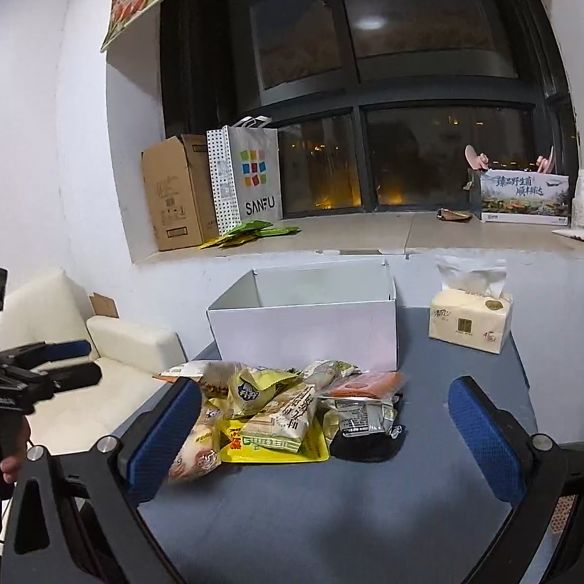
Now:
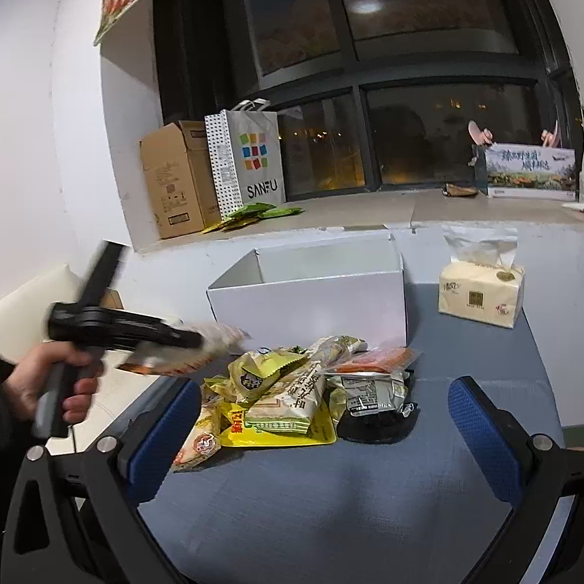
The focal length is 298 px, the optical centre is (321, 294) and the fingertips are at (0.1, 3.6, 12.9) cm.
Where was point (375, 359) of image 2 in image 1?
[367, 385]
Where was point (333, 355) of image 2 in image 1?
[327, 379]
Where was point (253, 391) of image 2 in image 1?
[249, 403]
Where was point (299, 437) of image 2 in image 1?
[294, 454]
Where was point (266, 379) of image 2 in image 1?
[262, 392]
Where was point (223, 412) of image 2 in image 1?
[222, 429]
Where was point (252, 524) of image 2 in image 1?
[249, 534]
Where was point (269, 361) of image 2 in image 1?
[266, 376]
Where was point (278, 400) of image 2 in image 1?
[273, 419]
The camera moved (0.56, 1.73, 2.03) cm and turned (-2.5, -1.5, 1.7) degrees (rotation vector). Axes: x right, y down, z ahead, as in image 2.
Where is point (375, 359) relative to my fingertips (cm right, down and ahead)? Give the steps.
Match in image 1: (367, 385)
Lens distortion: too large to triangulate
Depth by eye: about 30.4 cm
Right of the camera: about 5.7 cm
Down from the camera: about 6.9 cm
Offset = (right, down, depth) - fingertips = (5.7, 6.9, 30.4) - (0.1, 3.6, 12.9) = (5.6, 3.3, 17.5) cm
If I closed now, would that point be between the fingertips? no
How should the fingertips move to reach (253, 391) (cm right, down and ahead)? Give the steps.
Match in image 1: (249, 403)
Lens distortion: small
Corrected for the turn = (249, 403) rotated by (2.5, 1.5, -1.7) degrees = (261, 390)
Parallax in x = 261 - 253 = 8 px, too small to triangulate
Depth by eye: about 30.4 cm
Right of the camera: about -7.3 cm
Down from the camera: about 10.5 cm
Offset = (right, down, depth) - fingertips = (-7.3, 10.5, 30.4) - (0.1, 3.6, 12.9) = (-7.4, 6.9, 17.5) cm
If I closed now, would that point be between the fingertips? no
